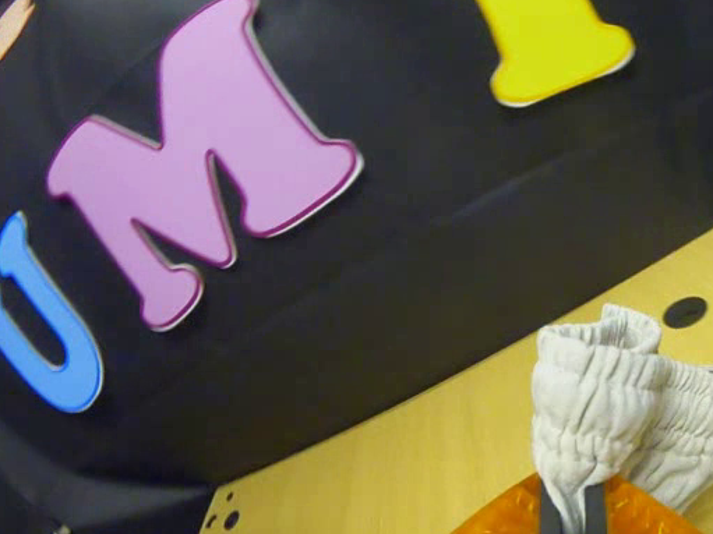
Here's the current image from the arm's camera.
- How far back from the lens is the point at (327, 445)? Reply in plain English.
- It's 27.7 inches away.
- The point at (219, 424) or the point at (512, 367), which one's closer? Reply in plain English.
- It's the point at (512, 367).
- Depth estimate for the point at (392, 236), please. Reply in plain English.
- Around 21.6 inches.
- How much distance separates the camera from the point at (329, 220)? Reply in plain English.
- It's 21.5 inches away.
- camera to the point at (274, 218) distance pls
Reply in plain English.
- Maybe 21.4 inches.
